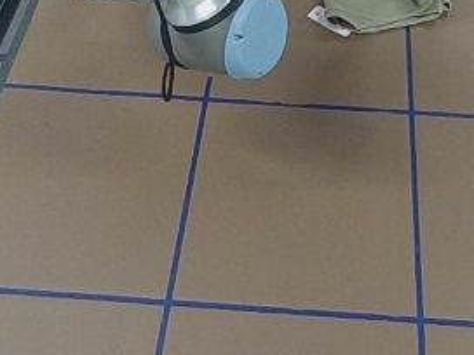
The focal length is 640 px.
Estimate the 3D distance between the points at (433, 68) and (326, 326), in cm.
57.5
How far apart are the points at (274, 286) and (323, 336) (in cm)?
11.1
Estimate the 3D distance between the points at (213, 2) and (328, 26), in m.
0.597
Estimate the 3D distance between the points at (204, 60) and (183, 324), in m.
0.428
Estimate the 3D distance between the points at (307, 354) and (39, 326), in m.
0.419
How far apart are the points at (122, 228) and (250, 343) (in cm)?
29.4
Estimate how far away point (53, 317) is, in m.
1.007
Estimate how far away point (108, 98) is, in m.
1.257
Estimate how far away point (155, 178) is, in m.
1.152
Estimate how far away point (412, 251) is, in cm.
106.9
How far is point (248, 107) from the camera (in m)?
1.242
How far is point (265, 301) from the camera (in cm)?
102.3
